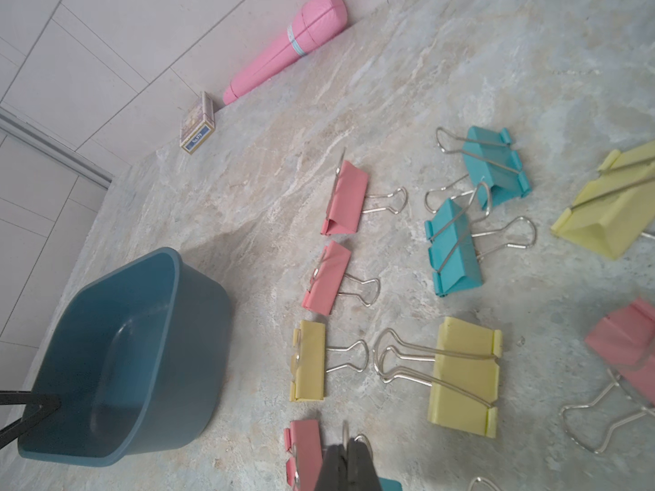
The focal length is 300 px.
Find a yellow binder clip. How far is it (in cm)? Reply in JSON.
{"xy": [464, 378], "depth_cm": 15.2}
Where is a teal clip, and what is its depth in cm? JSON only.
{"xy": [494, 167], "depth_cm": 18.2}
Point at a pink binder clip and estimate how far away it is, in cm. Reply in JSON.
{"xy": [329, 273], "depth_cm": 22.6}
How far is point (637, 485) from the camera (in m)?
0.121
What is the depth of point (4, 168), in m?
0.618
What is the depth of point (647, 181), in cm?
12.6
